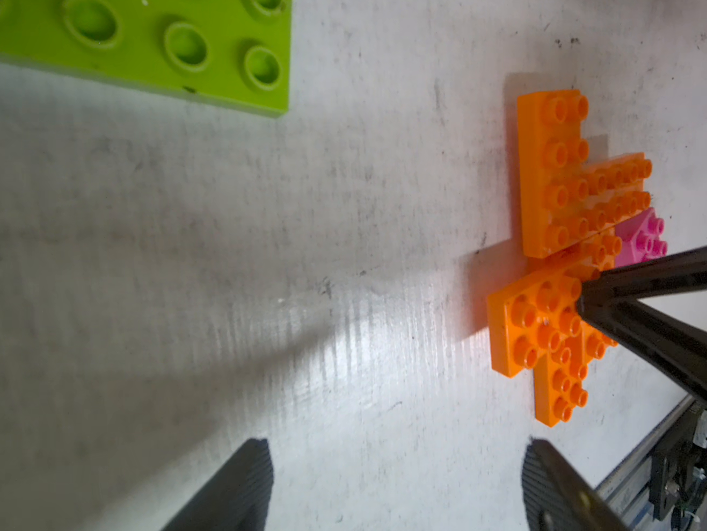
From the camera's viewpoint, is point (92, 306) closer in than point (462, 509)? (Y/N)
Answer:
Y
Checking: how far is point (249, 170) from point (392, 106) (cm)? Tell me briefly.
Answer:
That's roughly 5.2 cm.
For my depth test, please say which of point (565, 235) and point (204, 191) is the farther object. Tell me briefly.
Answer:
Point (565, 235) is the farther one.
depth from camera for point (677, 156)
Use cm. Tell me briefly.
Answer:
About 23.5 cm from the camera.
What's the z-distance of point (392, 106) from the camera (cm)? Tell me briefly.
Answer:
Close to 12.1 cm.
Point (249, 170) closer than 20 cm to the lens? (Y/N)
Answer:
Y
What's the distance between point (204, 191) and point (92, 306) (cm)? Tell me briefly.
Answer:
Around 3.6 cm, point to point.
